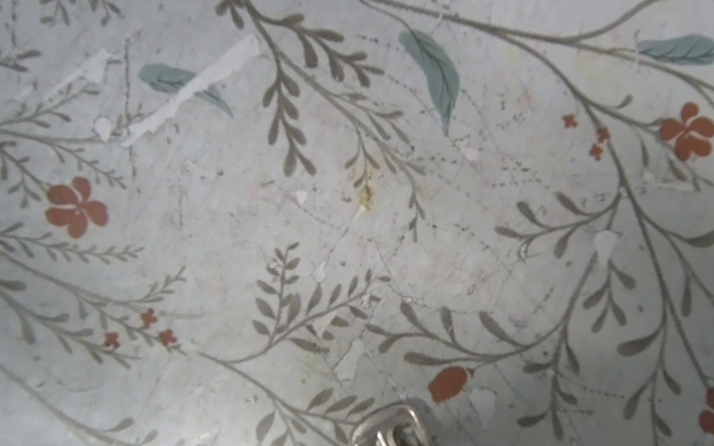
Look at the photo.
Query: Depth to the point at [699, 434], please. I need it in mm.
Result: 98 millimeters or so.
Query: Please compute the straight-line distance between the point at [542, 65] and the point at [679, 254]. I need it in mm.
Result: Somewhere around 62 millimeters.
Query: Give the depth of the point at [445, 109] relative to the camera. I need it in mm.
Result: Around 117 millimeters.
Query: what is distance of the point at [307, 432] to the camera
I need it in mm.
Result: Depth: 107 millimeters.
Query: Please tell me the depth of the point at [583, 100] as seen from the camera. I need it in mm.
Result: Roughly 114 millimeters from the viewpoint.
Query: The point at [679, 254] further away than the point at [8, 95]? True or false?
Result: False
